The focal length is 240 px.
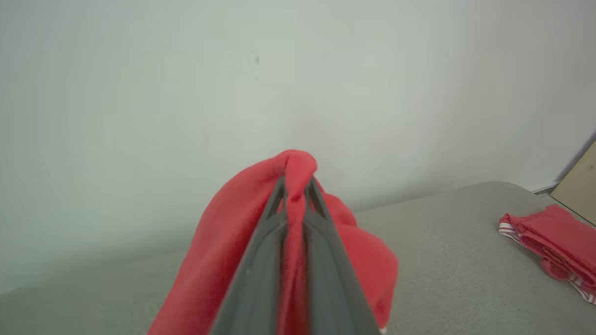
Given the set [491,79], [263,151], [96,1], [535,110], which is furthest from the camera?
[535,110]

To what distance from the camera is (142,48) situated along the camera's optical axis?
0.971 feet

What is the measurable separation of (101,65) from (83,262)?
0.364 meters

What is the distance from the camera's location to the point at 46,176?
319mm

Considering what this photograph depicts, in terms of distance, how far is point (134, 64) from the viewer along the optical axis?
0.985ft

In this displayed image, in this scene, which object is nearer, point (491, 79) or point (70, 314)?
point (70, 314)

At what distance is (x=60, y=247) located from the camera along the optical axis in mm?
381

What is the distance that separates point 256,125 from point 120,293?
30.8 cm

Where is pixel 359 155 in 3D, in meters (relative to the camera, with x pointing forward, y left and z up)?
(0.538, -0.135, 0.026)

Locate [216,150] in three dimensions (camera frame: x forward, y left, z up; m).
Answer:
(0.402, 0.139, 0.029)

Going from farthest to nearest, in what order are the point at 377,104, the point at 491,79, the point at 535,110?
the point at 535,110
the point at 491,79
the point at 377,104

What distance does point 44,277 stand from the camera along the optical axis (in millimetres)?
395

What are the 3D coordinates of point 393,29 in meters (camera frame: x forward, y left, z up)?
(0.414, -0.161, 0.235)

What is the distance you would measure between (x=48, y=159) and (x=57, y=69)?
12.9 centimetres

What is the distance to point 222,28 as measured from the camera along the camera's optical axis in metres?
0.320

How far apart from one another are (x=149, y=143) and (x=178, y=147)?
0.042m

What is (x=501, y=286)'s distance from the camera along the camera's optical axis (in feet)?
1.123

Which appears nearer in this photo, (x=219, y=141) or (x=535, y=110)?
(x=219, y=141)

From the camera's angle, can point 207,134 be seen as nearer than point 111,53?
No

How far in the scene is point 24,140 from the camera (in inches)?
11.35

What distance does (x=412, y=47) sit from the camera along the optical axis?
17.53 inches

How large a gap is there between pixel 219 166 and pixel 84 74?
219 mm

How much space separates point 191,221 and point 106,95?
0.256 m
